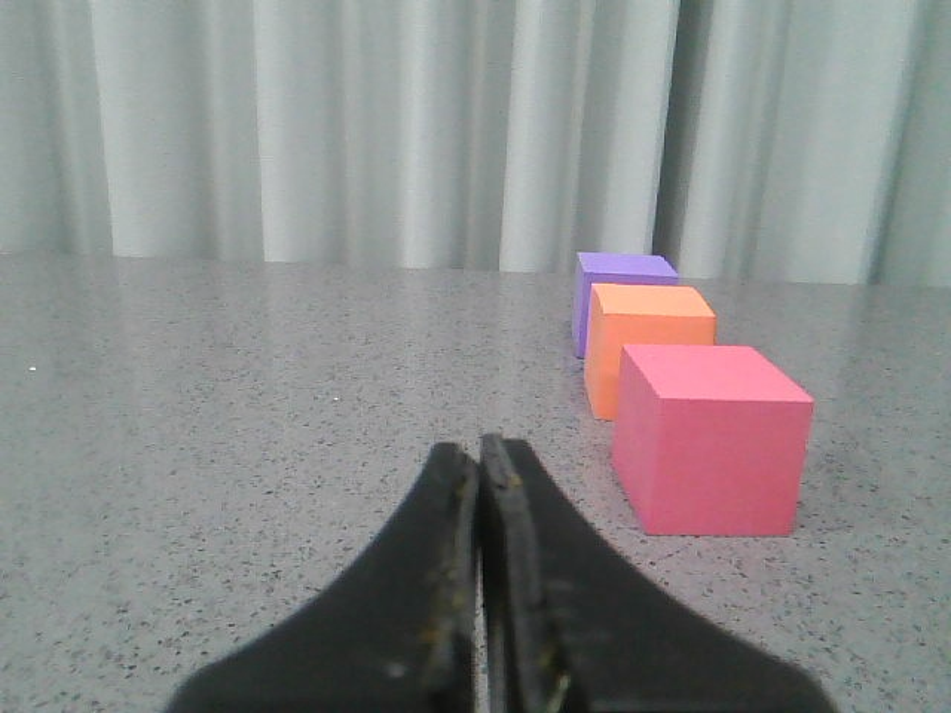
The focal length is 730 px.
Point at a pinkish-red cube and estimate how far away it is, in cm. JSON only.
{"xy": [711, 430], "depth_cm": 28.2}
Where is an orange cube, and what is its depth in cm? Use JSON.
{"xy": [629, 312], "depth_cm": 37.9}
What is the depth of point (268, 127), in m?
0.67
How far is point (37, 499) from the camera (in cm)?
30.5
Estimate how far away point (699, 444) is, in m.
0.28
